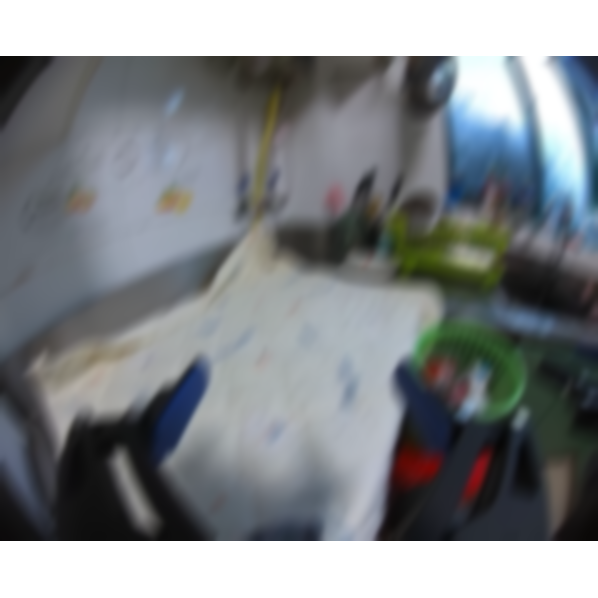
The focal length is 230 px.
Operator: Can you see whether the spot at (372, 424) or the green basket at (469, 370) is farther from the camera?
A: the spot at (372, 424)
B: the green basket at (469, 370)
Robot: B
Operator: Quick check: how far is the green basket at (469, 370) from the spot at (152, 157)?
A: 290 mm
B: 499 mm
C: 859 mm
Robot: C
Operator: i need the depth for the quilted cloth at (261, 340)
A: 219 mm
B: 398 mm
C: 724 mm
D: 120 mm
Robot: B
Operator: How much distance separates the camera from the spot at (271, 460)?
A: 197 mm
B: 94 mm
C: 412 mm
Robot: A
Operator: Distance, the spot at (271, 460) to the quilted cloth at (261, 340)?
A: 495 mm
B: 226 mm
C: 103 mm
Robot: B
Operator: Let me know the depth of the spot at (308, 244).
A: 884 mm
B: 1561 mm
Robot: A
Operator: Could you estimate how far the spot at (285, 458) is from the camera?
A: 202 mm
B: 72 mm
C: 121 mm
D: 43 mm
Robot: A
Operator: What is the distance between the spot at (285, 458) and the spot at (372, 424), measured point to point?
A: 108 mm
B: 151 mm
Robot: A
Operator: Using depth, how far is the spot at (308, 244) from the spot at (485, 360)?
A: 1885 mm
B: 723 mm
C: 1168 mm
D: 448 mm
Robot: B
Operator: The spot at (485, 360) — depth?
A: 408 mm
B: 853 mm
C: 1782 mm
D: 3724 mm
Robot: A
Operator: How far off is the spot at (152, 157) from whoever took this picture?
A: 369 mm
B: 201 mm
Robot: A
